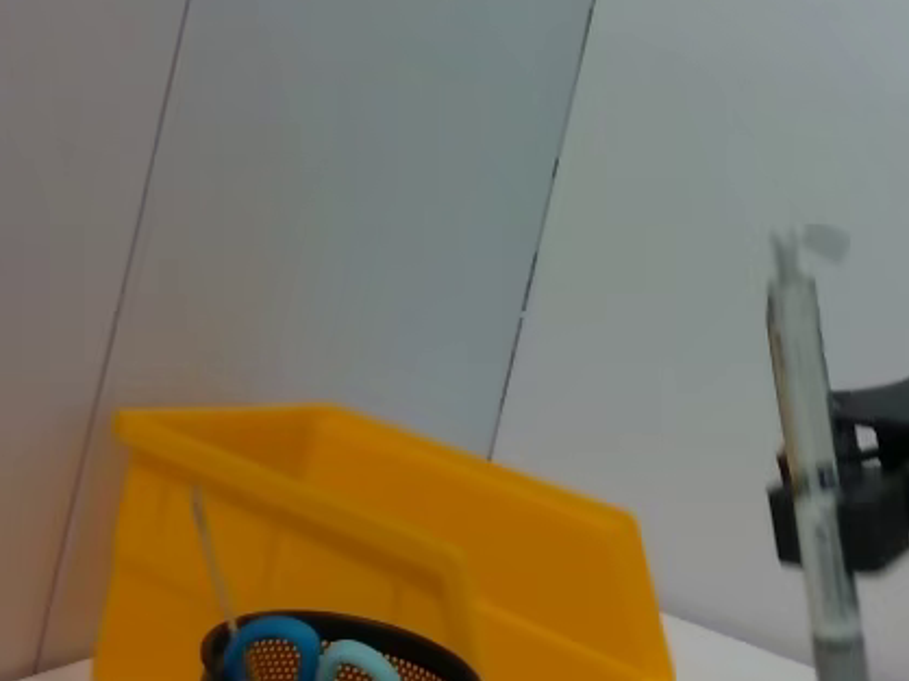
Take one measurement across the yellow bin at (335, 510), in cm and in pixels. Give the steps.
Actual span ≈ 22.6 cm
Edges: (114, 558), (644, 558)
Apparent span = 644 - 114 = 530 px
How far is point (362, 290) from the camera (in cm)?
76.0
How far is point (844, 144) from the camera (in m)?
0.88
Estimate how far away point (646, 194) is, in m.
0.93
